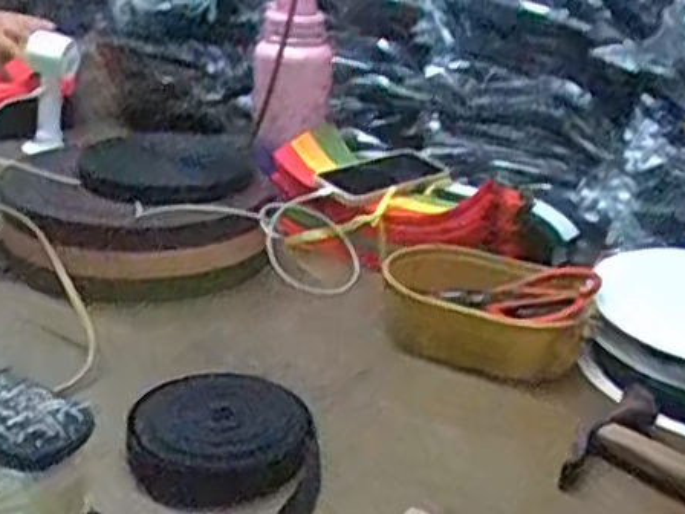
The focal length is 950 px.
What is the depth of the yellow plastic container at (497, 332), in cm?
88.9
